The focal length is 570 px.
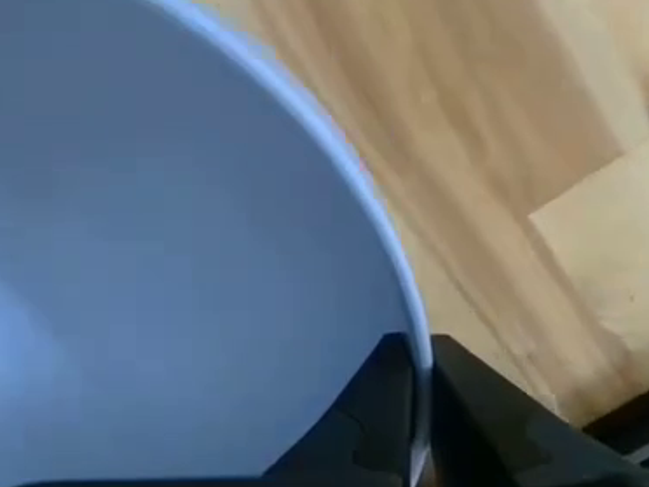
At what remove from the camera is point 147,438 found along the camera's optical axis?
5.67 inches

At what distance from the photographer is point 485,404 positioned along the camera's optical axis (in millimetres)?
74

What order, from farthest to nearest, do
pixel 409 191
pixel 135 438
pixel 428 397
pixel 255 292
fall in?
pixel 409 191, pixel 135 438, pixel 255 292, pixel 428 397

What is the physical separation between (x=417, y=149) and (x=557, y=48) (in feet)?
0.15

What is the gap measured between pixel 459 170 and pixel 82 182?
3.98 inches

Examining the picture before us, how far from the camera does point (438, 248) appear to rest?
176mm

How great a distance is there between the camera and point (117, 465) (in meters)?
0.14

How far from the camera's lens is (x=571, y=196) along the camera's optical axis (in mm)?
169

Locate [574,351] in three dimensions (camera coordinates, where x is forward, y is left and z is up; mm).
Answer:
(191, -88, -38)

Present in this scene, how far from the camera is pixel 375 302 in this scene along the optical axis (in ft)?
0.35

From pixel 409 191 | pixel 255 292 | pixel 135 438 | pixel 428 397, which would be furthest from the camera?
pixel 409 191

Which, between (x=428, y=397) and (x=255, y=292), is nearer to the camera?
(x=428, y=397)

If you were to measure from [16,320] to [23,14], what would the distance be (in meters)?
0.08

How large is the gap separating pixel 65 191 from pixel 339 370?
0.235 ft

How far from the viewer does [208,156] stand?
0.11 metres

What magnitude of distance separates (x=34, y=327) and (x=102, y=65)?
0.07 metres

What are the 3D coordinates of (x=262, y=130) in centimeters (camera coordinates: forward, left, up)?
(10.0, 1.0, 2.0)

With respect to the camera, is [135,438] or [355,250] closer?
[355,250]

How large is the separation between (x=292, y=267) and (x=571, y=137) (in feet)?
0.33

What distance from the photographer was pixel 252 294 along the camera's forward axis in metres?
0.12

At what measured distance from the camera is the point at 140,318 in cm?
14.0

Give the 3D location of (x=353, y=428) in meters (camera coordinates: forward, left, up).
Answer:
(0.068, -0.004, -0.023)

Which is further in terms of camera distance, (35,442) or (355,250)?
(35,442)
